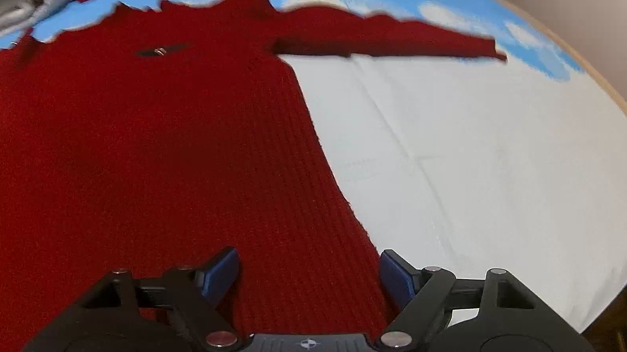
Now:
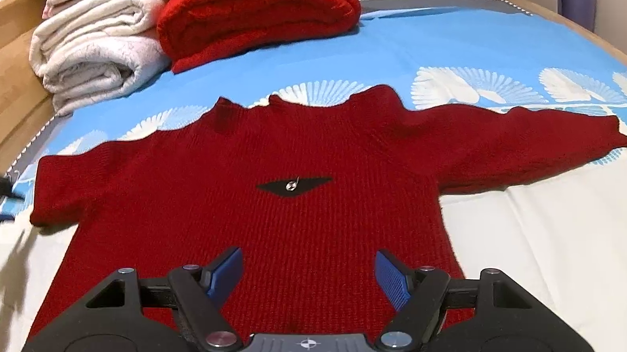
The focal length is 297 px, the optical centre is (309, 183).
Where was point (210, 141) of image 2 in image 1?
[99, 37]
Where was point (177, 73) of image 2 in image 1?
[83, 1]
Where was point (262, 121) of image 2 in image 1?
[145, 19]
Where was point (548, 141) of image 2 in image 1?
[406, 35]
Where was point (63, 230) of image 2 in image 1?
out of view
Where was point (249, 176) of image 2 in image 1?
[124, 53]
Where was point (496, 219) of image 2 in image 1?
[337, 76]
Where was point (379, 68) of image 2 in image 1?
out of view
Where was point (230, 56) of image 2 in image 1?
out of view
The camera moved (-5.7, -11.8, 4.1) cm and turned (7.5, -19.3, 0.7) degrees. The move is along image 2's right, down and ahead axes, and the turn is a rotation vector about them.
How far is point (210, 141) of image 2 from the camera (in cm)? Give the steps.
Same point in image 1: (99, 37)
Lens distortion: too large to triangulate
Depth by eye ≈ 43.2 cm
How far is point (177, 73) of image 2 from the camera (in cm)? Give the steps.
Same point in image 1: (83, 1)
Lens distortion: too large to triangulate
Depth by eye ≈ 78.0 cm
